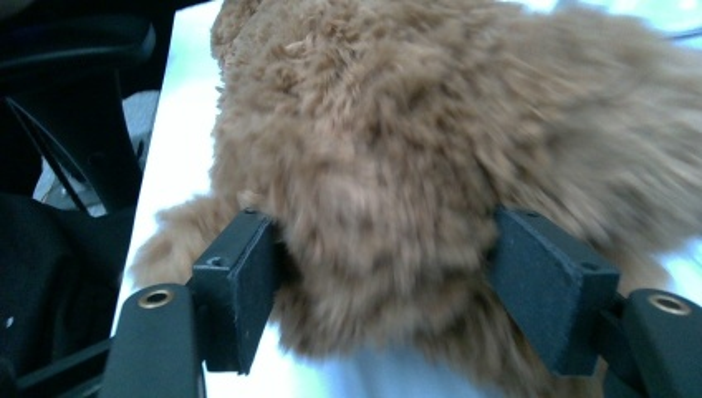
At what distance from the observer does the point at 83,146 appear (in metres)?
0.420

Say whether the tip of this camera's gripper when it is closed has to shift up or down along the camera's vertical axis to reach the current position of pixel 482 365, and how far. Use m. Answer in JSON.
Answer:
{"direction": "down", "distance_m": 0.037}

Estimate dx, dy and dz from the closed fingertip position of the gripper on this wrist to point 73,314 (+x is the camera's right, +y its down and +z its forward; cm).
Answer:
(-20.3, 7.4, 13.8)

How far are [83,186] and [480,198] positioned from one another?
1.522 metres

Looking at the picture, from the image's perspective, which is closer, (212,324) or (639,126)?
(212,324)

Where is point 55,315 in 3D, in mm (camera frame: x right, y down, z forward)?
(-199, 79, 241)

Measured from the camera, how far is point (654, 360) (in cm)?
5.1

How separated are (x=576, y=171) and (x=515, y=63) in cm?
3.2

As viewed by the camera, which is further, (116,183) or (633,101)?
(116,183)

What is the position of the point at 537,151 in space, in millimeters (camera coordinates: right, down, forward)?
(47, -12, 90)

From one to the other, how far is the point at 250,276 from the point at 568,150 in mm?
82

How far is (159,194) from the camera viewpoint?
0.252 metres

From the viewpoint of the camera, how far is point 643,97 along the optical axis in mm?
89

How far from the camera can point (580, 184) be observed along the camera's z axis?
9.1 cm

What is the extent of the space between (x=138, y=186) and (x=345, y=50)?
48.2cm

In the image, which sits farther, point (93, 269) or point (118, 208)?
point (118, 208)

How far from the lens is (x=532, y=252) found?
0.078 meters

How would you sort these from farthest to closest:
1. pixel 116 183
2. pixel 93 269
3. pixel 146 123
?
1. pixel 146 123
2. pixel 116 183
3. pixel 93 269

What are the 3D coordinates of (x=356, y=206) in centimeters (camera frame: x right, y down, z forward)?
(0.1, 0.2, 8.6)

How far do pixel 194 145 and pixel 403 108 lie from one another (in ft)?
0.775

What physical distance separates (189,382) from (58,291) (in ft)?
0.908

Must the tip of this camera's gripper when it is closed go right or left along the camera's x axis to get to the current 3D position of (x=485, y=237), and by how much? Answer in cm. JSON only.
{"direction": "right", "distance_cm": 2.5}

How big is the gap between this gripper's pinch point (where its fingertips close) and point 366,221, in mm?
27

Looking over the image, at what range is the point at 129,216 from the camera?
1.185ft

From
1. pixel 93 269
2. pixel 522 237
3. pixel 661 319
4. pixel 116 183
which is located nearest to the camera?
pixel 661 319

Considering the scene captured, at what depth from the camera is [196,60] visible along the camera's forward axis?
36.7 cm

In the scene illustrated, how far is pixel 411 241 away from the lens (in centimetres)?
8.6
